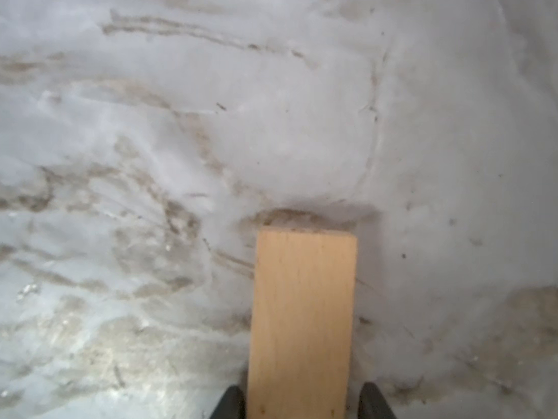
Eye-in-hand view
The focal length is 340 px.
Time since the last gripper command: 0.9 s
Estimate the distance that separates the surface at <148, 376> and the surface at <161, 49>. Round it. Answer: 9 centimetres
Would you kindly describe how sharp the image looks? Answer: The image looks somewhat soft and slightly blurry.
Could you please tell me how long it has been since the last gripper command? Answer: 0.9 s
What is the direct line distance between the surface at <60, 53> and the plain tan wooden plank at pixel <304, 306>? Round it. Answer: 9 centimetres
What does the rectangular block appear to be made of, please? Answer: It appears to be made of wood.
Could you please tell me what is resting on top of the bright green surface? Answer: The surface is actually a greyish white with brown smudges, and a plain tan block is on it.
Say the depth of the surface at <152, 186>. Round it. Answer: 10 centimetres
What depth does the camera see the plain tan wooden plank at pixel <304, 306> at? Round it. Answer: 8 centimetres
